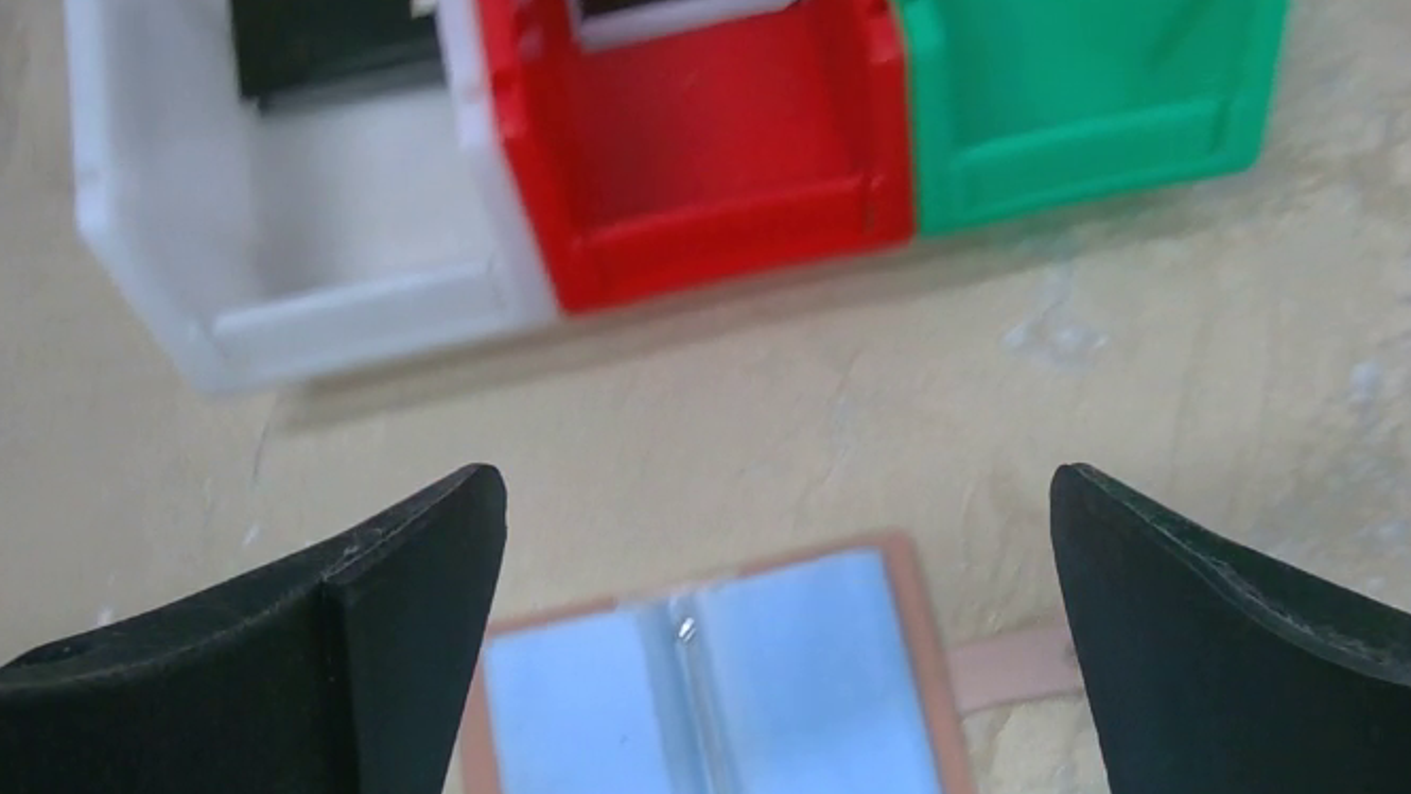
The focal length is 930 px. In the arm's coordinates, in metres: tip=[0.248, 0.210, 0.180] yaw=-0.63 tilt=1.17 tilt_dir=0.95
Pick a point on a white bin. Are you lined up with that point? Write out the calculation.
White bin: at (308, 236)
Going straight down, the gripper lands at: (796, 570)
Offset right in the picture ≈ -0.179 m
Offset up in the picture ≈ 0.121 m
Picture right, in the arm's axes = (cos(yaw), sin(yaw)) = (cos(-0.63), sin(-0.63)) = (0.808, -0.589)
Picture up, in the arm's axes = (-sin(yaw), cos(yaw)) = (0.589, 0.808)
Move = offset right · picture right + offset up · picture up = -0.179 · (0.808, -0.589) + 0.121 · (0.589, 0.808) = (-0.073, 0.203) m
Target = tip + move = (0.248, 0.210) + (-0.073, 0.203) = (0.175, 0.413) m
Distance to move = √((-0.073)² + 0.203²) = 0.216 m
Lined up (within 0.02 m)? 0.216 ≥ 0.02, so no
